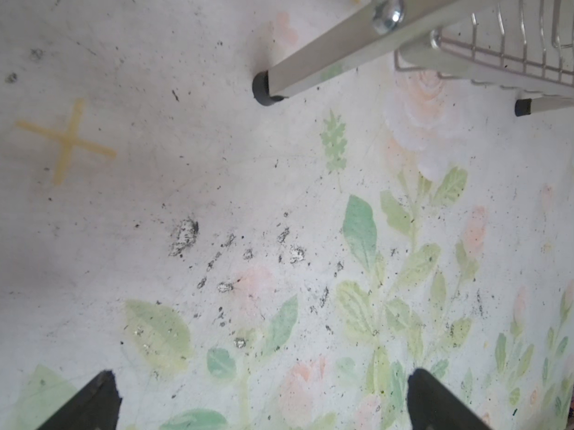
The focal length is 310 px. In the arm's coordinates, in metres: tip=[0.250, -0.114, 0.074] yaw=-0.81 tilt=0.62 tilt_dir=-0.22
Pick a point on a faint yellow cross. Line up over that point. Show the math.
Faint yellow cross: pixel (68, 139)
Spot straight below the gripper: (194, 305)
Offset right in the picture: about -0.047 m
Offset up in the picture: about 0.074 m
Picture right, in the arm's axes = (cos(yaw), sin(yaw)) = (cos(-0.81), sin(-0.81)) = (0.689, -0.724)
Picture up, in the arm's axes = (-sin(yaw), cos(yaw)) = (0.724, 0.689)
Move = offset right * picture right + offset up * picture up = -0.047 * (0.689, -0.724) + 0.074 * (0.724, 0.689) = (0.021, 0.085) m
Target = tip + move = (0.250, -0.114) + (0.021, 0.085) = (0.271, -0.029) m
Distance to move = sqrt(0.021^2 + 0.085^2) = 0.088 m
Lined up before moving (within 0.02 m)? 0.088 >= 0.02, so no
